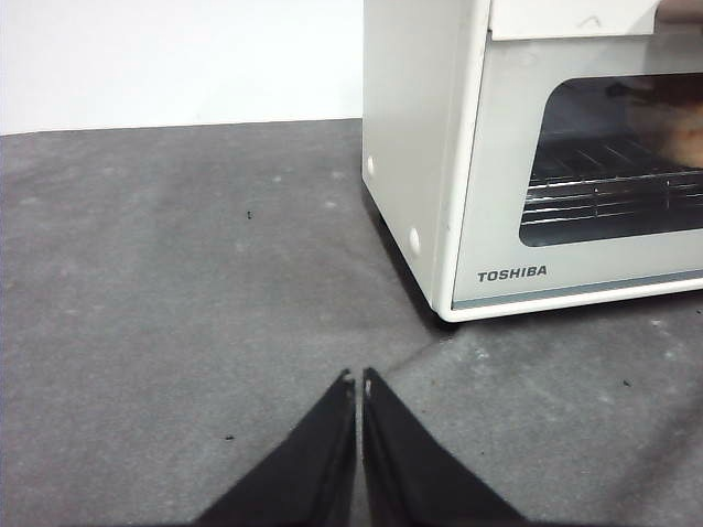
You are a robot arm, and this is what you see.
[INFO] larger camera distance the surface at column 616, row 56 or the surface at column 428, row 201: surface at column 428, row 201
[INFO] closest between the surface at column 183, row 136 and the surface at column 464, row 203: surface at column 464, row 203
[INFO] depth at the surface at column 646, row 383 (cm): 27.9
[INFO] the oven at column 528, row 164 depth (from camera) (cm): 24.2
